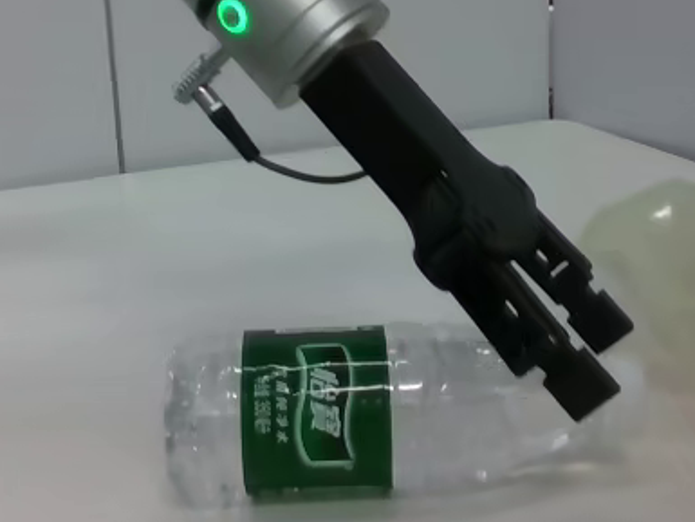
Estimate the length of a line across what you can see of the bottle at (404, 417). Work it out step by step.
True size ~ 6.2 cm
Edges: (398, 324), (410, 493)
Apparent size = sqrt((410 - 398)**2 + (493 - 324)**2) = 169 px
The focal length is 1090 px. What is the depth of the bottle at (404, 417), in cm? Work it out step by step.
Distance from the camera = focal length * true size / apparent size = 1090 * 6.2 / 169 = 40.0 cm
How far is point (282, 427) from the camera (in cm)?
38.7
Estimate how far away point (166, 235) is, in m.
0.732
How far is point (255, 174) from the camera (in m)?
0.884
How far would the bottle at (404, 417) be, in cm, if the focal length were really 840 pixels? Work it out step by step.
Distance from the camera = focal length * true size / apparent size = 840 * 6.2 / 169 = 30.8 cm
